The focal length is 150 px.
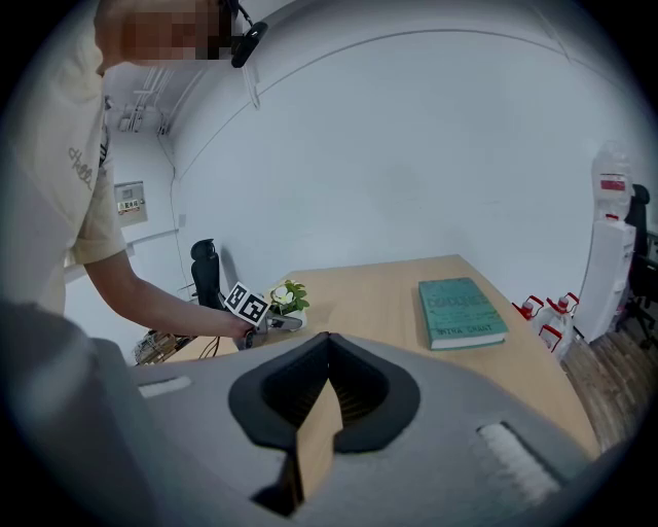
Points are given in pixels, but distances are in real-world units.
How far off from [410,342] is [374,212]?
2.153ft

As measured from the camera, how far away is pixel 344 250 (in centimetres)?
92.1

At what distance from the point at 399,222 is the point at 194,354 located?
1018 mm

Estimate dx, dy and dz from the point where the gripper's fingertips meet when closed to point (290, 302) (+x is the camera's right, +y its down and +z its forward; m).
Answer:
(-0.102, 0.067, 0.327)

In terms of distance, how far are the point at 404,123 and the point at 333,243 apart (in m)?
0.760

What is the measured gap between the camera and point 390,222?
775 mm

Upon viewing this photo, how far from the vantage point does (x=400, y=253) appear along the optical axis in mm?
802

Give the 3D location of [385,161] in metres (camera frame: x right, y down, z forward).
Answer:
(0.283, -0.497, 0.683)

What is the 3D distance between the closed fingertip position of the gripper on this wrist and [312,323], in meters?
0.375

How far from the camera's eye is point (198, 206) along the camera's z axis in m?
1.350

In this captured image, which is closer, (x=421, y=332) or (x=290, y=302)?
(x=421, y=332)

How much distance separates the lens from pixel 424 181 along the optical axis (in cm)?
64.7

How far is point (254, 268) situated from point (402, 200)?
1.211 m

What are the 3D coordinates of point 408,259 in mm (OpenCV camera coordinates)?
(423, -3, 773)

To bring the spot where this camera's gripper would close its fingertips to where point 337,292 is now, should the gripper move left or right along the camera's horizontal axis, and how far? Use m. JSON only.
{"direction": "right", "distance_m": 0.044}

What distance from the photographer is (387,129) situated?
62.2cm

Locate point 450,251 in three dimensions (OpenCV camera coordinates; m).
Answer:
(0.638, -0.045, 0.694)

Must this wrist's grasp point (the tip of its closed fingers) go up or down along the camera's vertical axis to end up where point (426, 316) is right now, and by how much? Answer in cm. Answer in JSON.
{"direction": "down", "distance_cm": 8.0}

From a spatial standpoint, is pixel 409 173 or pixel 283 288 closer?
pixel 283 288

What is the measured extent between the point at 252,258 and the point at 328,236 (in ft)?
2.393

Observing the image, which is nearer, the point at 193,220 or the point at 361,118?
the point at 361,118

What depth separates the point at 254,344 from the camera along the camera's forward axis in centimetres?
39.4

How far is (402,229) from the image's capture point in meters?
0.761

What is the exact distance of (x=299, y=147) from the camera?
0.810 metres

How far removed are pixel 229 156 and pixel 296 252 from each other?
38.77 inches

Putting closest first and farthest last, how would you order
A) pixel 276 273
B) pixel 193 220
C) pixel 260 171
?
pixel 260 171
pixel 276 273
pixel 193 220

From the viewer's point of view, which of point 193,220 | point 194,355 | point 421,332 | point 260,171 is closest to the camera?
point 421,332
